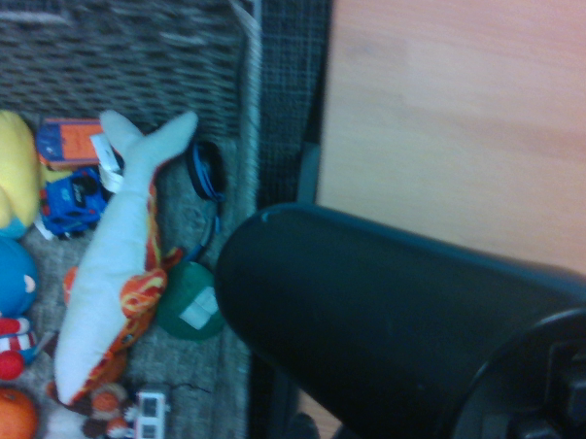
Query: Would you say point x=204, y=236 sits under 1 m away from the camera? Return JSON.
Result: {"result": true}
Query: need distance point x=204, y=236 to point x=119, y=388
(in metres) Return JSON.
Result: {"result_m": 0.193}
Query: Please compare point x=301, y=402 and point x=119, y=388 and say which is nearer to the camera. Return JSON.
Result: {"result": "point x=301, y=402"}
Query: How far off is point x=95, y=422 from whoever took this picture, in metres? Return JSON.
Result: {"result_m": 0.623}
